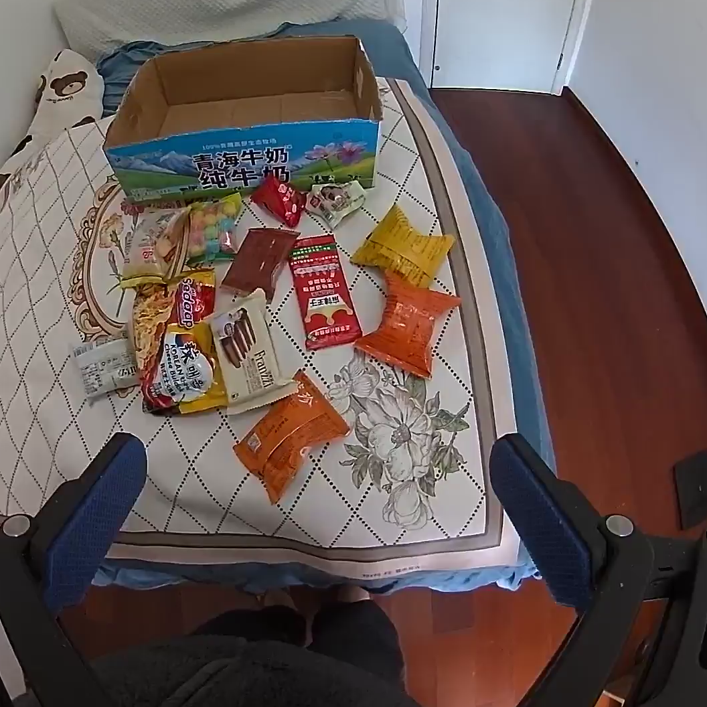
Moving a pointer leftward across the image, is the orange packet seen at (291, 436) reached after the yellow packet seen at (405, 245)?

yes

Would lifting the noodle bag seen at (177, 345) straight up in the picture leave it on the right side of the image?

no

